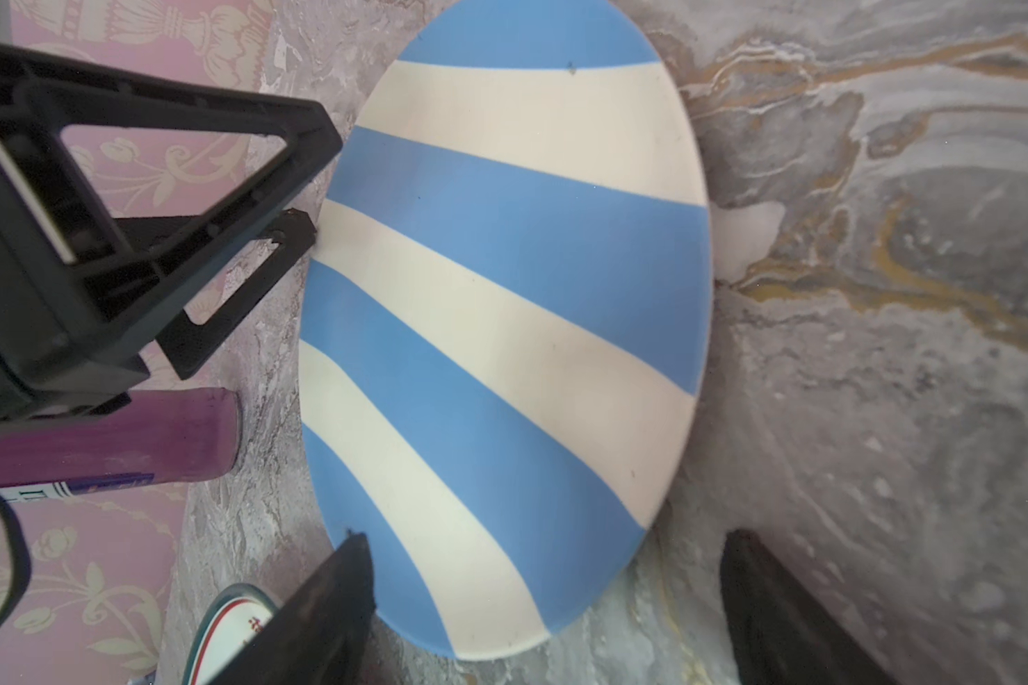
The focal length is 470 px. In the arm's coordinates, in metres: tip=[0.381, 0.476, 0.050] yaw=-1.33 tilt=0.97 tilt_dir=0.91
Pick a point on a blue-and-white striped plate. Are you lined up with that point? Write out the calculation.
Blue-and-white striped plate: at (511, 281)
Spot straight below the gripper: (596, 540)
Offset right in the picture ≈ -0.031 m
Offset up in the picture ≈ 0.065 m
Picture right, in the arm's axes = (cos(yaw), sin(yaw)) = (cos(-1.33), sin(-1.33)) = (0.238, -0.971)
Picture up, in the arm's axes = (-sin(yaw), cos(yaw)) = (0.971, 0.238)
Move = offset right × picture right + offset up × picture up = -0.031 × (0.238, -0.971) + 0.065 × (0.971, 0.238) = (0.056, 0.046) m
Target = tip + move = (0.381, 0.476) + (0.056, 0.046) = (0.437, 0.522) m
Length of the move = √(0.056² + 0.046²) = 0.072 m
Lined up (within 0.02 m)? 0.072 ≥ 0.02, so no
